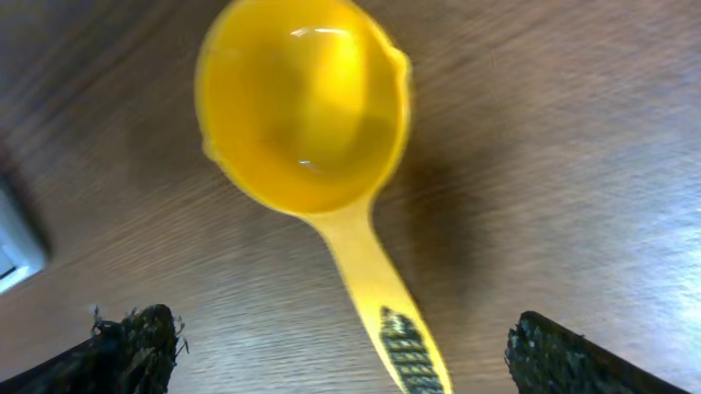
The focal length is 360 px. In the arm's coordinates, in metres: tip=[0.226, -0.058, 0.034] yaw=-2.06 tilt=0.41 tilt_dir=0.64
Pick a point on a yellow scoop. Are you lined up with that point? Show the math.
Yellow scoop: pixel (302, 81)
Going straight down, the gripper lands at: (393, 257)
Gap right in the picture ~ -0.034 m
Gap up in the picture ~ 0.066 m
Picture right, in the arm's axes = (cos(yaw), sin(yaw)) = (cos(-2.06), sin(-2.06)) = (-0.470, -0.883)
Picture up, in the arm's axes = (-sin(yaw), cos(yaw)) = (0.883, -0.470)
Move = gap right * picture right + gap up * picture up = -0.034 * (-0.470, -0.883) + 0.066 * (0.883, -0.470) = (0.074, -0.001) m
New position = tip + move = (0.226, -0.058) + (0.074, -0.001) = (0.300, -0.059) m
Length of the move = sqrt(0.074**2 + (-0.001)**2) = 0.074 m
Lined up (within 0.02 m)? 0.074 >= 0.02, so no
